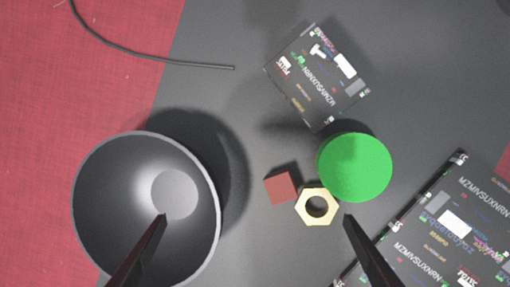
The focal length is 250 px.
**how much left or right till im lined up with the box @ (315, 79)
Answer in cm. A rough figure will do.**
right: 4

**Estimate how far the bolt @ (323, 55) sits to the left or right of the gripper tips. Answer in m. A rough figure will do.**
right: 0.04

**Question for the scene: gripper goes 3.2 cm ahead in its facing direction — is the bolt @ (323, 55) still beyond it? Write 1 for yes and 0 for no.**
1

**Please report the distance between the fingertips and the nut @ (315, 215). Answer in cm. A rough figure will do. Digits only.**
12

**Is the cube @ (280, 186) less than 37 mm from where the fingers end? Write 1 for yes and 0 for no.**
0

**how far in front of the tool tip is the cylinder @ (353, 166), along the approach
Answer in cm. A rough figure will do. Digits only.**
7

